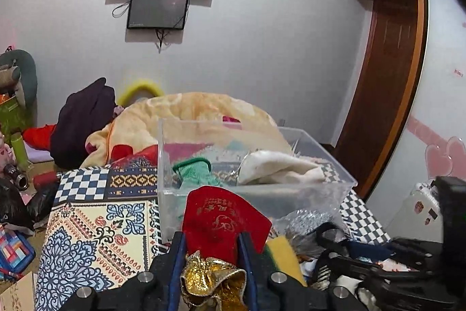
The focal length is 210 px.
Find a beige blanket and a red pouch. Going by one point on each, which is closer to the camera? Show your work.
Beige blanket: at (134, 127), depth ≈ 69.7 cm
Red pouch: at (217, 215), depth ≈ 13.9 cm
Compare the depths: 13.9 < 69.7
Closer: red pouch
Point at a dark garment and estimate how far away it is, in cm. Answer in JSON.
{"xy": [87, 110], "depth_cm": 68.1}
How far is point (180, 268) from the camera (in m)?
0.093
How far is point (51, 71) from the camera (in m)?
1.020
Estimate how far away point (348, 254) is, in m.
0.190
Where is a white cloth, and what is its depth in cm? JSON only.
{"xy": [262, 166], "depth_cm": 26.9}
